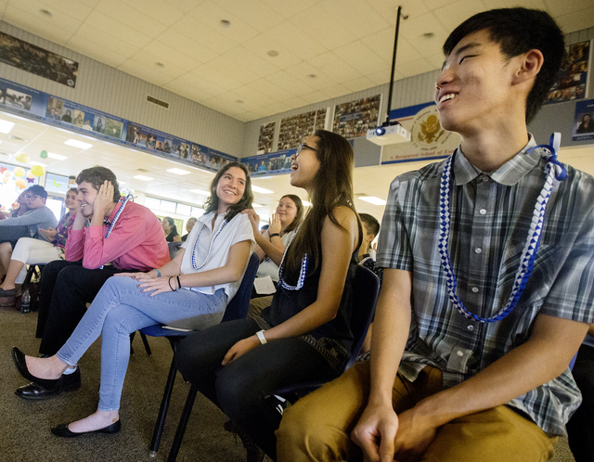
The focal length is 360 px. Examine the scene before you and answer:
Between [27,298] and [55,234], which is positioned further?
[55,234]

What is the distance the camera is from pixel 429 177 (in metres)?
0.98

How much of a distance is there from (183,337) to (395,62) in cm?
553

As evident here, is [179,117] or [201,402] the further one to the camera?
[179,117]

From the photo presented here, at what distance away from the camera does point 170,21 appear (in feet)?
17.2

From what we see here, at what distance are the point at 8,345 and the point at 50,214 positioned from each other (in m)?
2.16

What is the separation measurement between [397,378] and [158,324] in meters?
1.13

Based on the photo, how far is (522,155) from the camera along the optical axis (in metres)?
0.84

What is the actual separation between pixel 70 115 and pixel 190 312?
6.57 metres

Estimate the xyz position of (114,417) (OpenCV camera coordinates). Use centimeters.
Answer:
(-77, 78, 151)

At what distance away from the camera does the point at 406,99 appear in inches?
237

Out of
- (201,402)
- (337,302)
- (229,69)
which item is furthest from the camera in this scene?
(229,69)

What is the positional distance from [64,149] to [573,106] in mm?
10634

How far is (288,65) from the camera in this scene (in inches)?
238

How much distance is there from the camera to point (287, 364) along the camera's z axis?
3.47 ft

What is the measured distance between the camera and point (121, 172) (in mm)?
11148

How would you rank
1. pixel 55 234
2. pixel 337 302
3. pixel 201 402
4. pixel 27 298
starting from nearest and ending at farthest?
pixel 337 302
pixel 201 402
pixel 27 298
pixel 55 234

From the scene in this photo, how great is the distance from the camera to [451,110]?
88 centimetres

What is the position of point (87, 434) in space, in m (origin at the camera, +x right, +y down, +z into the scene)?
(-0.87, 0.84, 1.49)

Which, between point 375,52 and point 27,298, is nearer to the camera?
point 27,298

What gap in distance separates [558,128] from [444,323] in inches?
193

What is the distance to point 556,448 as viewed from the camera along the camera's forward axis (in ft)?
6.44

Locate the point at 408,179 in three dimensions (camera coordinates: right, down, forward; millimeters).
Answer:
(313, -144, 1005)
